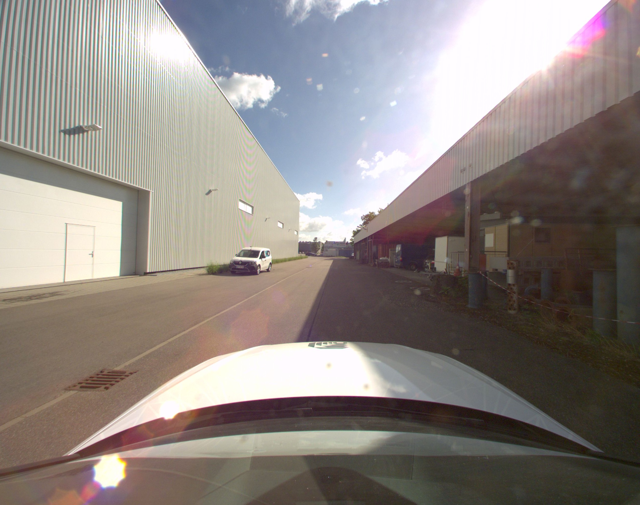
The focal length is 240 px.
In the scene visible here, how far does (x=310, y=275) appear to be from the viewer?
1607cm

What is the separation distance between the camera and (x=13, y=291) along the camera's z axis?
746 centimetres

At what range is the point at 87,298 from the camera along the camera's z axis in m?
6.99

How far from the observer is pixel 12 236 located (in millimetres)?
7774

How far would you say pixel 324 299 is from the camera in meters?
7.90

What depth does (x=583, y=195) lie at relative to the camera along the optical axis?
1272cm

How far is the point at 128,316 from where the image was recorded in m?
5.59

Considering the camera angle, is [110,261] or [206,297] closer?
[206,297]

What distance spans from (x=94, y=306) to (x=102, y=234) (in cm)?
634

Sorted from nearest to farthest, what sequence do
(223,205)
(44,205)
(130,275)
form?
(44,205) → (130,275) → (223,205)

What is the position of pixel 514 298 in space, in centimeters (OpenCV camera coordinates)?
(468, 116, 589)

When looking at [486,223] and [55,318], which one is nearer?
[55,318]

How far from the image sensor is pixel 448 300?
290 inches

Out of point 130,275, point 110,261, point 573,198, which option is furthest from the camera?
point 573,198

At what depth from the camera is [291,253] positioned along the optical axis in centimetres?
5225

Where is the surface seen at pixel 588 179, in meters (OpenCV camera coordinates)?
(12.03, -3.22, 10.93)

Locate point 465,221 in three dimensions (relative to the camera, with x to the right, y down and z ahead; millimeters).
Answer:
(4865, -1000, 8286)

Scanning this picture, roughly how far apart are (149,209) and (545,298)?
16.2 m

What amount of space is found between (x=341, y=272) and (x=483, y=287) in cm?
1123

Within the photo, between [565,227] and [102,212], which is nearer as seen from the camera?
[565,227]

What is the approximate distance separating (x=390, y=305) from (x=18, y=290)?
38.3 feet

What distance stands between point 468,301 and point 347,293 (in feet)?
13.0

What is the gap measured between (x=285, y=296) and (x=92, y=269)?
8.87 meters
